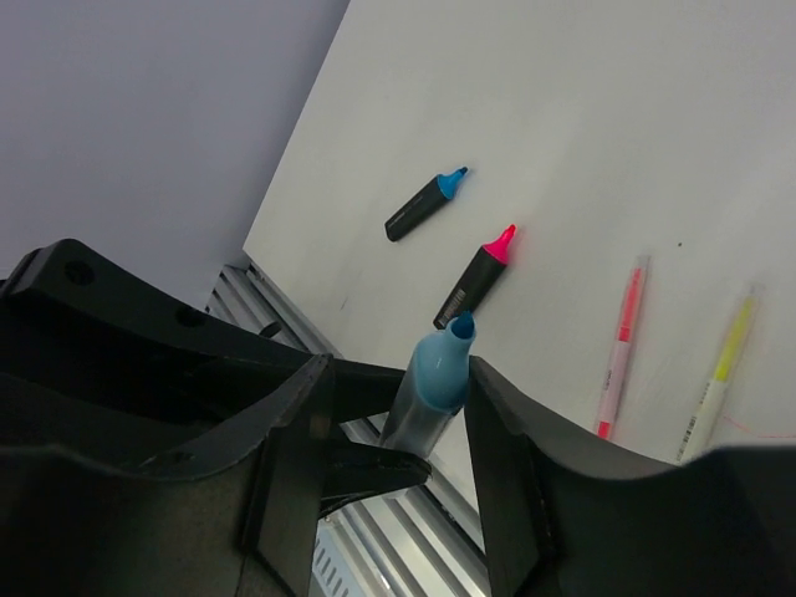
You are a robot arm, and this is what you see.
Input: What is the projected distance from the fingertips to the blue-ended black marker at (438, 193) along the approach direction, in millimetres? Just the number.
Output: 260
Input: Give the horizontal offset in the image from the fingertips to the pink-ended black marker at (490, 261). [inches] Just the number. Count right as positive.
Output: +2.6
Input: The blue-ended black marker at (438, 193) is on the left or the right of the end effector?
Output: right
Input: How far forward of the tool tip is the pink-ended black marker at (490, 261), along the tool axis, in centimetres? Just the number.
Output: 17.3
